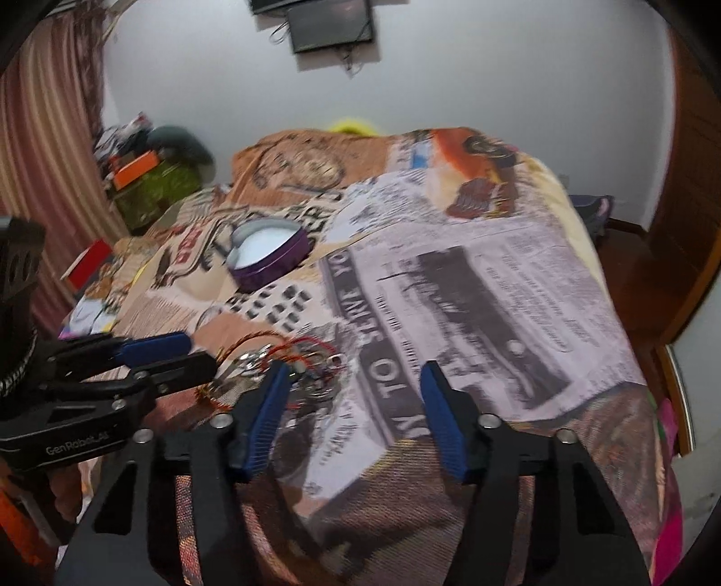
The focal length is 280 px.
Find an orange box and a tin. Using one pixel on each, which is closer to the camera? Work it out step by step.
Orange box: pixel (135, 167), depth ~ 104.2 cm
Tin: pixel (268, 257), depth ~ 28.1 cm
Compare the depths: 28.1 < 104.2
Closer to the camera: tin
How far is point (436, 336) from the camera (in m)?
0.180
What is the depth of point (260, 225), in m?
0.333
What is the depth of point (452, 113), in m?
1.092
